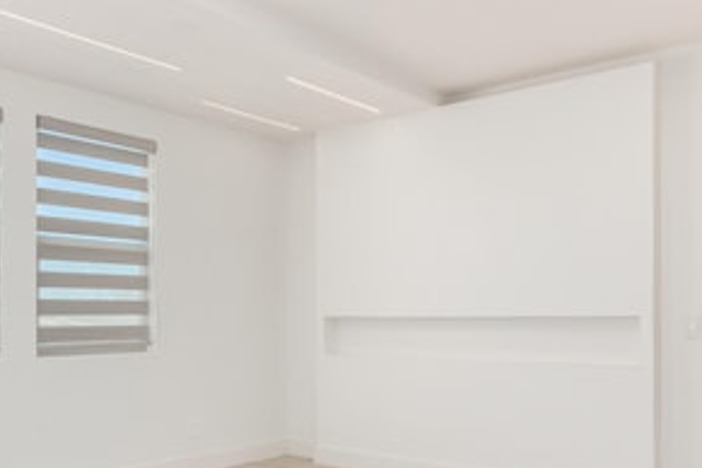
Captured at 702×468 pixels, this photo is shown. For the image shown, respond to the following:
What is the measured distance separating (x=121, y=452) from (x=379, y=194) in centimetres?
279

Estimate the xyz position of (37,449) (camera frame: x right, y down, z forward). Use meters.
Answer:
(-2.05, 1.41, 4.55)

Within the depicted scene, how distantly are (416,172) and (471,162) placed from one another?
47cm

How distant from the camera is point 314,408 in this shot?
249 inches

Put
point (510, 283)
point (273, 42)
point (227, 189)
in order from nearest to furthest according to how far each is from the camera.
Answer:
point (273, 42)
point (510, 283)
point (227, 189)

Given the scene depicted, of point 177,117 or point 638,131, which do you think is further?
point 177,117

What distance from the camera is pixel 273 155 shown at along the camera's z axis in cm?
668

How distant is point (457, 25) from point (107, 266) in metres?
2.85

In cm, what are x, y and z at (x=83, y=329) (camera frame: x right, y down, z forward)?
(-187, 67, 497)

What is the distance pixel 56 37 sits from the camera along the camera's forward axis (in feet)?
13.5

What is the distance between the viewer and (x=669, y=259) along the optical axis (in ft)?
15.9

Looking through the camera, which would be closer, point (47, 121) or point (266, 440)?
point (47, 121)

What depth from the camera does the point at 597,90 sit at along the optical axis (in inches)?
199

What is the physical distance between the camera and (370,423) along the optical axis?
583cm

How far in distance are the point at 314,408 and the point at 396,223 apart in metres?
1.80

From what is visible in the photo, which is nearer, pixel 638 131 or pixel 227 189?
pixel 638 131

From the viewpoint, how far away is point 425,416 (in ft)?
18.2

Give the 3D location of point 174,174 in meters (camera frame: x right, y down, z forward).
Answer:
(-1.38, -0.44, 5.73)

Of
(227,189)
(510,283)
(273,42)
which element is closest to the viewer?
(273,42)

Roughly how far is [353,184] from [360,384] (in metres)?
1.64

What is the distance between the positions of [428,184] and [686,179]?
176cm

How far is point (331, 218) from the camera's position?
6.22m

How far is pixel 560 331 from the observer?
5124 millimetres
